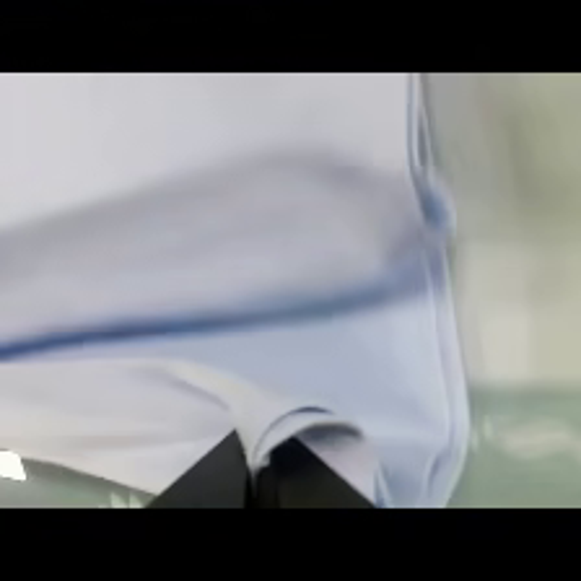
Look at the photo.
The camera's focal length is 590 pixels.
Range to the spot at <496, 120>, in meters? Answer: Depth: 0.184 meters.
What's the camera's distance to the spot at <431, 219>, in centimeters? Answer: That's 20.6 centimeters.
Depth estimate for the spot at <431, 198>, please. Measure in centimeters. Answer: Estimated at 20.4 centimeters.
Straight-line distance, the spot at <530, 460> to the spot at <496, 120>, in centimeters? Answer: Around 11.7 centimeters.
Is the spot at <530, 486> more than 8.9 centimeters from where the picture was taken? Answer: Yes.
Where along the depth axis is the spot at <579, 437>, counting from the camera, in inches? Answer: It's roughly 7.8 inches from the lens.
